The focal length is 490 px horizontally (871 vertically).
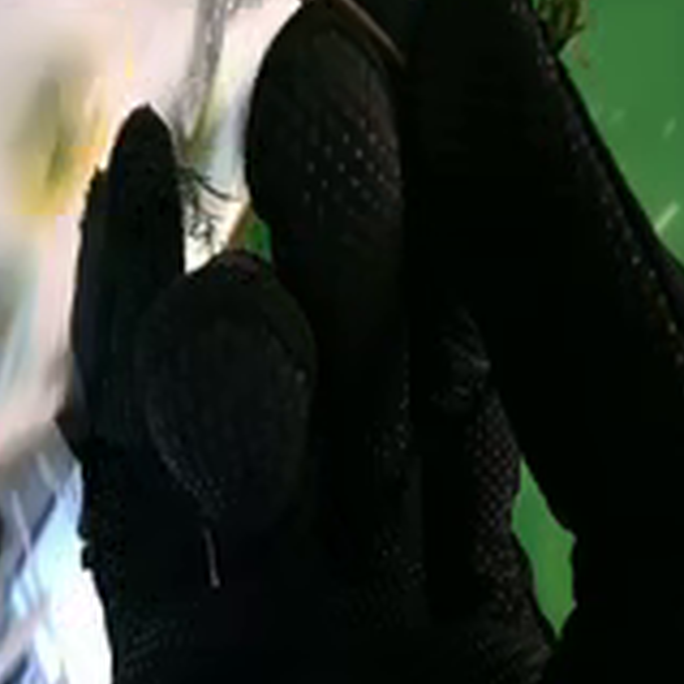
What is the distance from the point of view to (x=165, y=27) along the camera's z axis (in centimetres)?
20.9

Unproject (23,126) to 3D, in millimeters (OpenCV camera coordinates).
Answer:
(-118, -45, 177)

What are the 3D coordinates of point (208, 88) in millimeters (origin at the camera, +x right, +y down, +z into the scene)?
(-71, -76, 260)

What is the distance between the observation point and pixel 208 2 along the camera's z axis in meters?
0.22

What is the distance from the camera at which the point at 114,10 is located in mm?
182

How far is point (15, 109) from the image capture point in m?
0.17

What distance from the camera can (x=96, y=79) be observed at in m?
0.19

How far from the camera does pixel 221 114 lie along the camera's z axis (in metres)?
0.28

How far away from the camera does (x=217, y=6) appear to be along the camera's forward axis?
22.8cm

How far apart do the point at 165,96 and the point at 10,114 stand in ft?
0.25

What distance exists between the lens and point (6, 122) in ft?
0.56

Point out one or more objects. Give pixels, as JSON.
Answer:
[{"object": "leafy stem", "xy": [354, 10]}]
